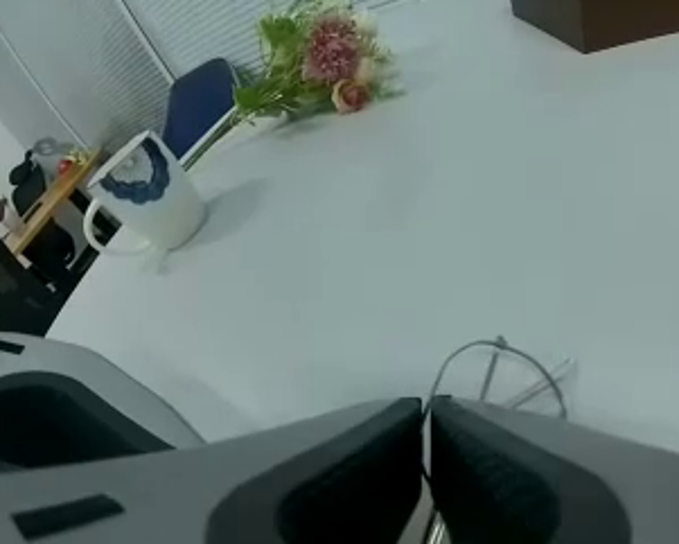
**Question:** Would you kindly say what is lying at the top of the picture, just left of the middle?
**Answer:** A bunch of flowers

**Question:** So is the bouquet located at (316, 53) further from the camera than 0.6m, would you say? Return a boolean.
**Answer:** False

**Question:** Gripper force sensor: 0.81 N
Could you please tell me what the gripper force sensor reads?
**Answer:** 0.81 N

**Question:** At what distance from the camera does the mug located at (140, 197) appear (m)? Just the number.
**Answer:** 0.27

**Question:** Measured from the camera, is the surface at (226, 41) farther than the surface at (366, 231)? Return a boolean.
**Answer:** True

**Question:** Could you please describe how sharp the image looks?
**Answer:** The image is somewhat soft and low in resolution.

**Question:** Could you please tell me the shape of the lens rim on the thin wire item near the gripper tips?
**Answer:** Rounded, like an arch

**Question:** Does the camera see the surface at (371, 432) at a greater distance than the surface at (463, 262)? Return a boolean.
**Answer:** False

